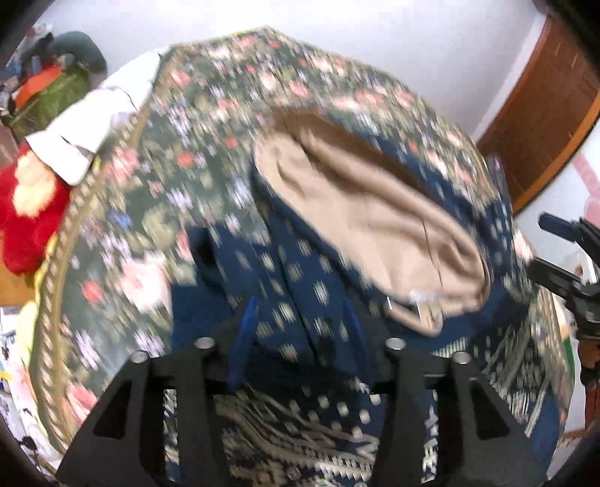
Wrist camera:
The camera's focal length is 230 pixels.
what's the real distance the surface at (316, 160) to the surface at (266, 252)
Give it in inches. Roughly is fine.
Straight line: 5 in.
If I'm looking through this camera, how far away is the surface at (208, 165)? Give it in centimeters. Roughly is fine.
It's about 26 cm away.
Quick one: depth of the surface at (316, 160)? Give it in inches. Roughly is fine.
10 in or so.
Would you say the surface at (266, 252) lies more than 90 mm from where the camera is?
Yes
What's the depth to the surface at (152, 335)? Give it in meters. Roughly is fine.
0.15 m from the camera.
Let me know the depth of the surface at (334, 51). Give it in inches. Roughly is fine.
It's about 40 in away.
